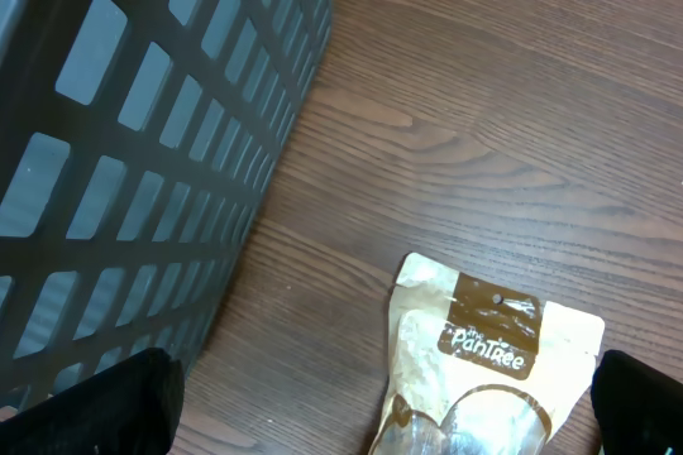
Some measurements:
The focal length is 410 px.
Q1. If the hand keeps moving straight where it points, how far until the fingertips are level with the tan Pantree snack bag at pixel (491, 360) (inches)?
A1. About 6.1 in.

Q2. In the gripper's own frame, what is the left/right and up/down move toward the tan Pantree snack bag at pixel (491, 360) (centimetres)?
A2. Right 8.6 cm, down 14.6 cm.

